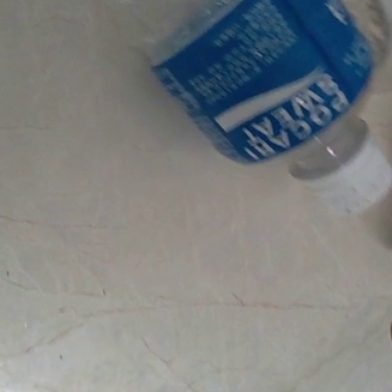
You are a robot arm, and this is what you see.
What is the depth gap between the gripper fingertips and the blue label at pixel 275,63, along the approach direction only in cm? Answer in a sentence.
It's 6.2 centimeters.

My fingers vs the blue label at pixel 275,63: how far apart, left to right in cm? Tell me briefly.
About 3.2 centimeters to the right, I think.

